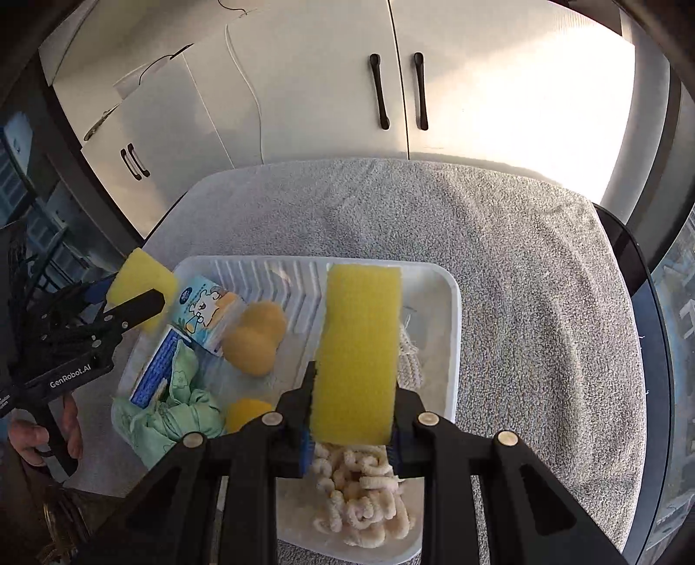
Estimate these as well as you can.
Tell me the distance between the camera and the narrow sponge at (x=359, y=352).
about 8.0 cm
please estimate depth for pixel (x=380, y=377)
about 7.8 cm
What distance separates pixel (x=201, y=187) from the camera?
about 41.2 cm
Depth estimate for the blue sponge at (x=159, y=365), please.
about 16.2 cm
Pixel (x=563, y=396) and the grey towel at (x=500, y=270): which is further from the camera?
the grey towel at (x=500, y=270)
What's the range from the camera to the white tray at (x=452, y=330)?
about 15.1 cm
